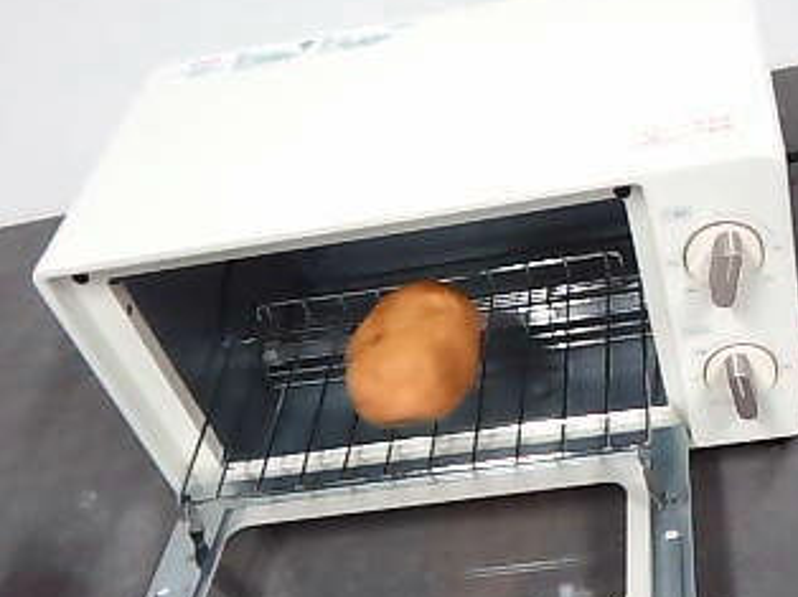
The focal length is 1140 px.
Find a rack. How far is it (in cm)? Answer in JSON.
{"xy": [565, 384], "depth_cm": 65.3}
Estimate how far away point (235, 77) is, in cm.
65.8
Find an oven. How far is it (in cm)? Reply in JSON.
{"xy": [565, 156], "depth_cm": 52.4}
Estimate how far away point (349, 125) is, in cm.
58.8
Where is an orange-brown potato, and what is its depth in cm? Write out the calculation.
Location: (412, 346)
Opposite edges: (414, 283), (414, 420)
Size in the image = 420 − 283 = 137 px
True size ≈ 7.4 cm
Depth = focal length × true size / size in the image = 1140 × 7.4 / 137 = 61.6 cm
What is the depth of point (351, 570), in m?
0.645
